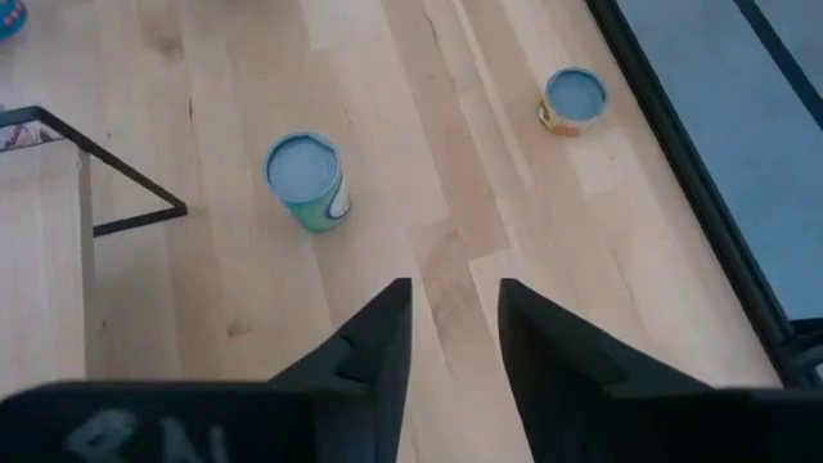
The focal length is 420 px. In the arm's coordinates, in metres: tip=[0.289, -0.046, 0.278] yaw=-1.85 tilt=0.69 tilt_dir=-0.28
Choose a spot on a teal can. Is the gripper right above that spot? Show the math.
Teal can: at (304, 169)
Where the gripper would land: (420, 353)
Error right in the picture ≈ -0.100 m
Error up in the picture ≈ 0.145 m
Picture right, in the arm's axes = (cos(yaw), sin(yaw)) = (cos(-1.85), sin(-1.85)) = (-0.276, -0.961)
Picture up, in the arm's axes = (-sin(yaw), cos(yaw)) = (0.961, -0.276)
Move = error right × picture right + error up × picture up = -0.100 × (-0.276, -0.961) + 0.145 × (0.961, -0.276) = (0.167, 0.056) m
Target = tip + move = (0.289, -0.046) + (0.167, 0.056) = (0.456, 0.010) m
Distance to move = √(0.167² + 0.056²) = 0.176 m
Lined up (within 0.02 m)? 0.176 ≥ 0.02, so no
